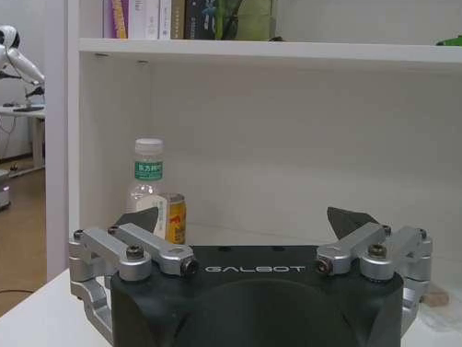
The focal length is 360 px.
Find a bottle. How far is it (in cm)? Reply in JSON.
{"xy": [247, 11], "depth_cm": 55.9}
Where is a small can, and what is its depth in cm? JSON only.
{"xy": [178, 208], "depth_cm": 61.2}
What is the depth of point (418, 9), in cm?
61.4
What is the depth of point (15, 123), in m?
4.343
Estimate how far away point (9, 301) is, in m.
1.678
